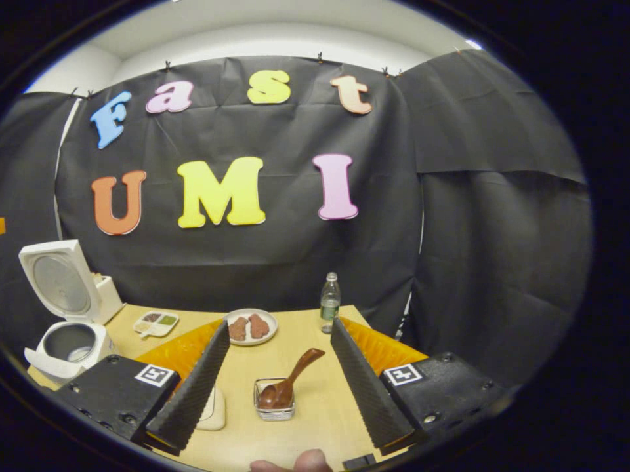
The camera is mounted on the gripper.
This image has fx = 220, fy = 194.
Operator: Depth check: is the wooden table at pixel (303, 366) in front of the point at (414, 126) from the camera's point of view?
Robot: yep
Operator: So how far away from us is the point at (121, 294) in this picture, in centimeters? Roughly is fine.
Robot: The point at (121, 294) sits about 61cm away.
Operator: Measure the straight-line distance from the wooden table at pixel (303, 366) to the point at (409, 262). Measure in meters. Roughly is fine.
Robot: Somewhere around 0.84m.
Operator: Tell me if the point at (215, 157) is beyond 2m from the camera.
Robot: nope
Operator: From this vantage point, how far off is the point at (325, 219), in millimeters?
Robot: Approximately 846mm.
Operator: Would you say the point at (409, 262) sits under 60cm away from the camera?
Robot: nope
